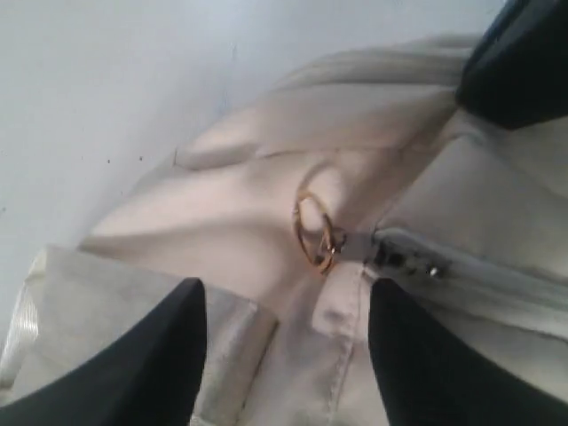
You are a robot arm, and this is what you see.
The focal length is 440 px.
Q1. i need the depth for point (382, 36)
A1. 315 mm.

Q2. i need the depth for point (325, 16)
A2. 334 mm.

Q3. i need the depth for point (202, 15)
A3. 358 mm.

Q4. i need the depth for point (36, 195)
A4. 310 mm.

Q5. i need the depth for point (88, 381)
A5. 71 mm.

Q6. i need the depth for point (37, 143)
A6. 331 mm.

